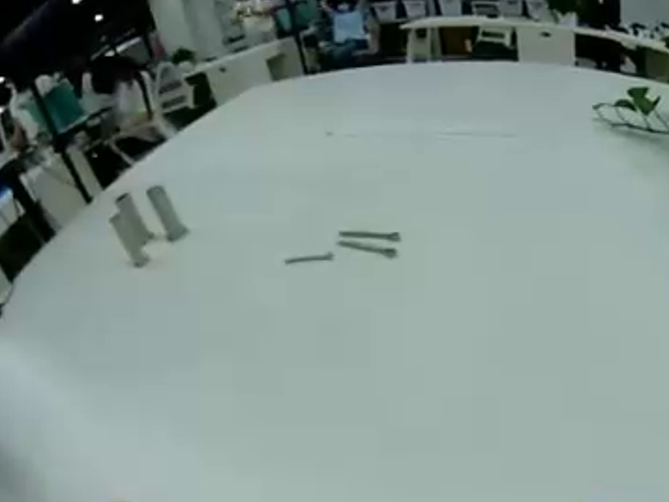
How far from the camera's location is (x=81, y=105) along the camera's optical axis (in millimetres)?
1611

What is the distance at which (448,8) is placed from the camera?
4091 mm

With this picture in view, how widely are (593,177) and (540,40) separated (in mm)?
2567

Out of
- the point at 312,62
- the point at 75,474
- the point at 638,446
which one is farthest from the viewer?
the point at 312,62

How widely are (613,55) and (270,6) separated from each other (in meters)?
3.386

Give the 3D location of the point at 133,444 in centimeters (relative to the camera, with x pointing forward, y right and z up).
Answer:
(20.8, -13.0, -11.7)

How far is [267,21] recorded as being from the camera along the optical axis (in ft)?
13.117

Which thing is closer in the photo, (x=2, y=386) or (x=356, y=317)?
(x=356, y=317)

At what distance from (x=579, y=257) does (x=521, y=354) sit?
0.109 metres

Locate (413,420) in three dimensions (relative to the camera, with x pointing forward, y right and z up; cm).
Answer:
(18.6, 4.0, -8.5)

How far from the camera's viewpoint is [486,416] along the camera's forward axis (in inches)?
6.98

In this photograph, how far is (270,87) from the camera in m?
1.095

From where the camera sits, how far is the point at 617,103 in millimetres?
434

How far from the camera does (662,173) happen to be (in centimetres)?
34.3

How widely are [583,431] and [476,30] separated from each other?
475.4 cm

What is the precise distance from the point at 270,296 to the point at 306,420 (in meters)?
0.115

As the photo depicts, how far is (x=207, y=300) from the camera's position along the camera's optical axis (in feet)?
1.023

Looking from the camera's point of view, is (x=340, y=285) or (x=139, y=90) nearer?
(x=340, y=285)

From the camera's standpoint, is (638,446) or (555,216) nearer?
(638,446)

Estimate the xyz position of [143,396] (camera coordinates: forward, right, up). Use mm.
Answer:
(242, -136, -95)

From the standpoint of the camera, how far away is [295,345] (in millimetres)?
248

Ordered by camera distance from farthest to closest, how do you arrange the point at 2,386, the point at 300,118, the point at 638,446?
1. the point at 300,118
2. the point at 2,386
3. the point at 638,446

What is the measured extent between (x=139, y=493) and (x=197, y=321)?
0.464ft
